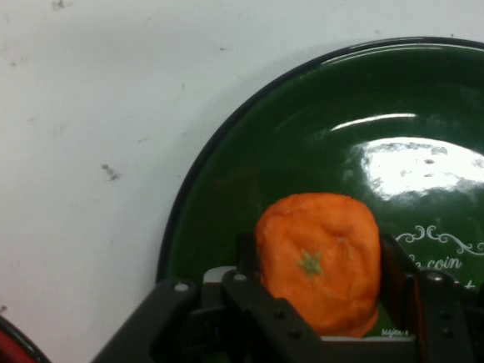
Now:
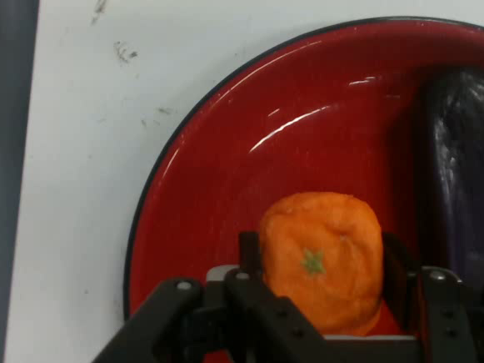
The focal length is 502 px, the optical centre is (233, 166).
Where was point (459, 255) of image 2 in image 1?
out of view
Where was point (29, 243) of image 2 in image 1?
out of view
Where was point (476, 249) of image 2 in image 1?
out of view
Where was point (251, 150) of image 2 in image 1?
out of view
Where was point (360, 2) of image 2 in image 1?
out of view
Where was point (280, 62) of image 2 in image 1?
out of view
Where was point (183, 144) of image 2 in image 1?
out of view
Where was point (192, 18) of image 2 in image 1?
out of view
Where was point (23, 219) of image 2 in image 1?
out of view
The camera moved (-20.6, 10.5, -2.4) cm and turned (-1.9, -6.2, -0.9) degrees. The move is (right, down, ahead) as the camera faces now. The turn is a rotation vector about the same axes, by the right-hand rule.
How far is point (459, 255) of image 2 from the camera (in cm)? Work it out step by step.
In image 1: out of view, so can't triangulate
Estimated depth ≈ 21.9 cm
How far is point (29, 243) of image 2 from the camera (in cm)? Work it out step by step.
In image 1: out of view, so can't triangulate
Estimated depth ≈ 28.3 cm
